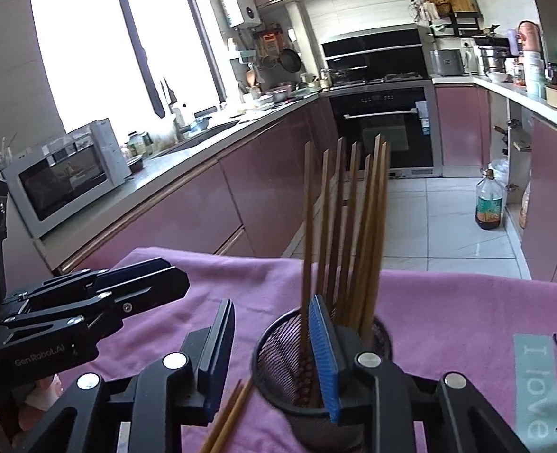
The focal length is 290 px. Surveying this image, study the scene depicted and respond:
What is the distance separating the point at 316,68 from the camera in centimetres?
231.2

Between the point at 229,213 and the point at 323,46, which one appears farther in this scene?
the point at 323,46

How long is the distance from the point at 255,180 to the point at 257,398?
3.797ft

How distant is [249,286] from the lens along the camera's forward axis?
1.250ft

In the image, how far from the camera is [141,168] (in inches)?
42.12

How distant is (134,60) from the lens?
1.35m

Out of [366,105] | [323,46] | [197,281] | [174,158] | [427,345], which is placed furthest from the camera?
[323,46]

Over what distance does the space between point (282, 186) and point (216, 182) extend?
1.805ft

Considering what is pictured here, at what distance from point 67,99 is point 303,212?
1.50m

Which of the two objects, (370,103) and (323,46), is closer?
(370,103)

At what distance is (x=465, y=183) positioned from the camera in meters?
1.80

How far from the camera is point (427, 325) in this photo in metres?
0.25

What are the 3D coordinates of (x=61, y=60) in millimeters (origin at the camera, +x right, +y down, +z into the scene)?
(-1043, -822, 944)

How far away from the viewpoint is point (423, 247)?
55.36 inches

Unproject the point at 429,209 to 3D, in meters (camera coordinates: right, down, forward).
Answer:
(0.959, -0.113, 1.676)

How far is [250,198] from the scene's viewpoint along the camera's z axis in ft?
4.20

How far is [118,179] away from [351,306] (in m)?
0.91

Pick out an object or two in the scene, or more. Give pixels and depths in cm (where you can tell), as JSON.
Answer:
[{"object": "black mesh holder", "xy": [325, 434]}, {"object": "microwave", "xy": [69, 173], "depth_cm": 69.9}, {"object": "pink cloth", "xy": [458, 334], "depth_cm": 22.3}]
